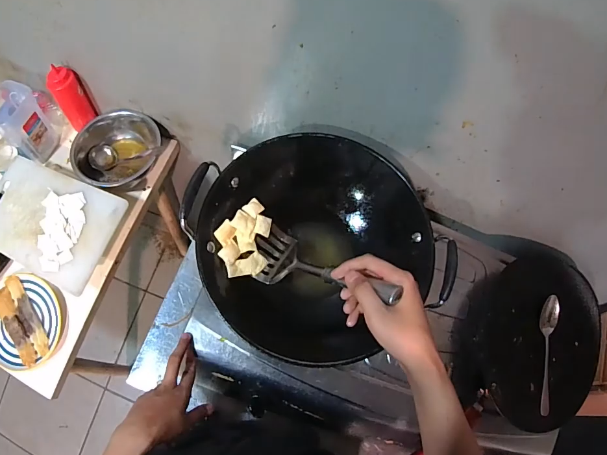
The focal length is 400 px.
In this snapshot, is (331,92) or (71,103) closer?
(331,92)

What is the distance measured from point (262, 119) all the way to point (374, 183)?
230 millimetres

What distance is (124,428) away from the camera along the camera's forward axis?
0.374 metres

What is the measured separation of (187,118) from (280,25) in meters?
0.337

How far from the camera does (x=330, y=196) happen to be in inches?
23.50

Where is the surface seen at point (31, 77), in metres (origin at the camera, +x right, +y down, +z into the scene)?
(-0.619, -0.365, 0.729)

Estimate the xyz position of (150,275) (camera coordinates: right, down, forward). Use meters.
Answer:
(-0.567, 0.179, 1.413)

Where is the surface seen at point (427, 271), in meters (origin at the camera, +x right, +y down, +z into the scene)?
(0.169, 0.057, 0.526)

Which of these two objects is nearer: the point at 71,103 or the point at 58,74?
the point at 58,74

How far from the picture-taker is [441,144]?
0.566m

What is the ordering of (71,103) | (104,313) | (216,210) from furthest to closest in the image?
(104,313) → (71,103) → (216,210)

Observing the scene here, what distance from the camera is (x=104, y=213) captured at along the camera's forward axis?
2.081 feet

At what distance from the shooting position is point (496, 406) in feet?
1.740

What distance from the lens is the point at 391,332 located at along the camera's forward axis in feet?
1.207

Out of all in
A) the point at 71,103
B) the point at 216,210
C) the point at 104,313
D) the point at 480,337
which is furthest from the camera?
the point at 104,313

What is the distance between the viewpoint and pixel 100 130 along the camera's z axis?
29.07 inches

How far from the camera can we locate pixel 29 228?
0.603 meters

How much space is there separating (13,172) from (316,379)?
2.261 ft

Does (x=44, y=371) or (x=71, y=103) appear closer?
(x=44, y=371)

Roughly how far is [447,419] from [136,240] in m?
1.358

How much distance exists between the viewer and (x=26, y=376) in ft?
1.903

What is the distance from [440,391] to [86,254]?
573mm

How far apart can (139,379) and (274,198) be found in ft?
1.253
